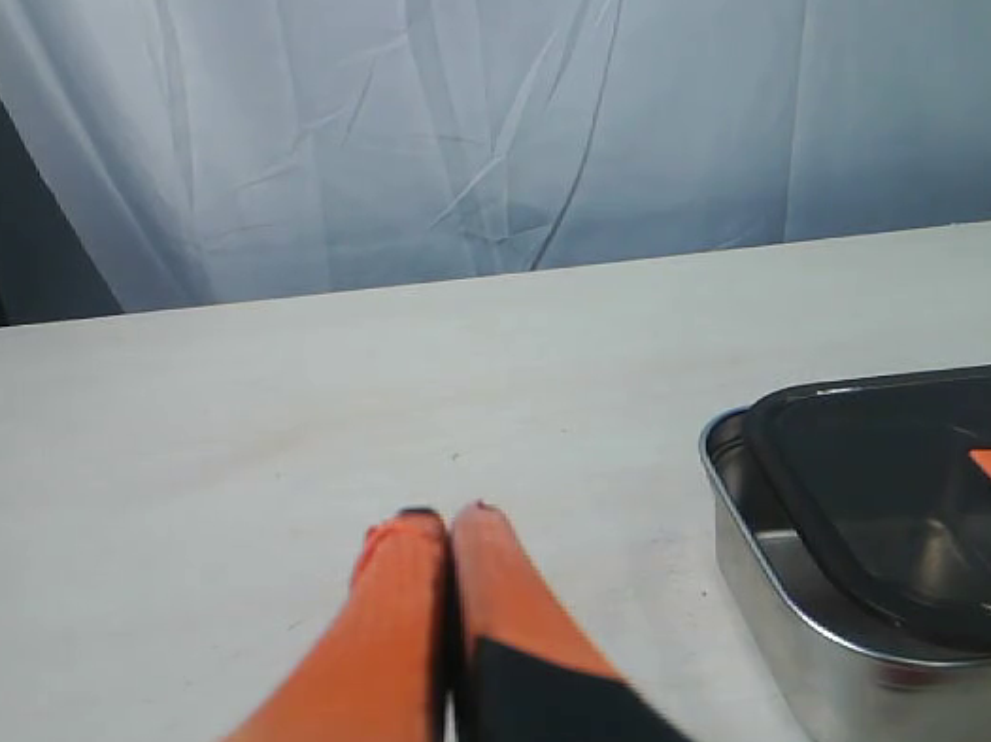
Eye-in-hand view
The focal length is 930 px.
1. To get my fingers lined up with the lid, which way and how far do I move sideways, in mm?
Right: 199 millimetres.
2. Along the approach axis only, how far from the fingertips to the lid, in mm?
253 millimetres.
